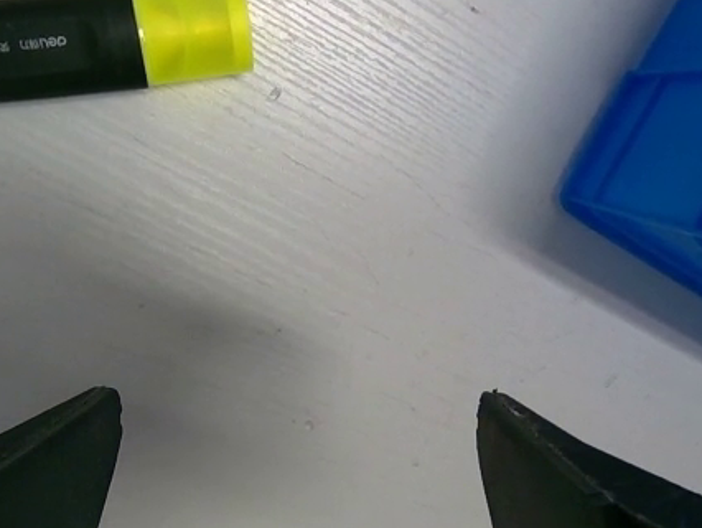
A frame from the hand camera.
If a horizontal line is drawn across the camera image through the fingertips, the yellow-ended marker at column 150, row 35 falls above it.
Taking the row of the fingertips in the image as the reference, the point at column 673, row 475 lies below it.
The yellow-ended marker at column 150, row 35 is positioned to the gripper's left.
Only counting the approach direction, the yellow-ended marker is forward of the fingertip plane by 10 cm.
